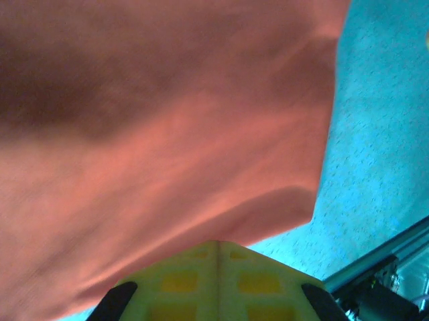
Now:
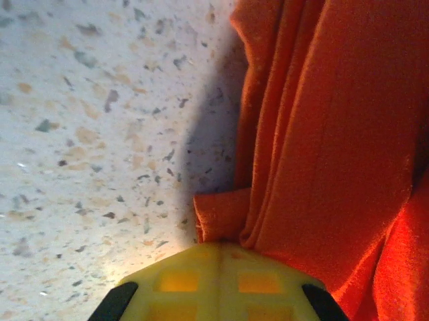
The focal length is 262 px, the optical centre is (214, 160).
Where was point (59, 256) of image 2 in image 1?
out of view
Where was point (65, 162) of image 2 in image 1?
out of view
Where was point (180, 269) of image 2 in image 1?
moved
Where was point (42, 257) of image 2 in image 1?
out of view
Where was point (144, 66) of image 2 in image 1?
out of view
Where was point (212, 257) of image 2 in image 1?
on the gripper
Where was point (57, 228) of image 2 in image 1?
out of view
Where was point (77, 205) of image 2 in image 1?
out of view
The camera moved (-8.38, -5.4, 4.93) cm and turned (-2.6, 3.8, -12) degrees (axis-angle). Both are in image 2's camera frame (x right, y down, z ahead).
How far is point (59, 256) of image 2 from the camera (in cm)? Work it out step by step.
Same point in image 1: out of view, so can't triangulate
Depth ≈ 6.4 cm
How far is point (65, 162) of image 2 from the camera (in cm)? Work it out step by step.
Same point in image 1: out of view, so can't triangulate
Depth ≈ 5.6 cm
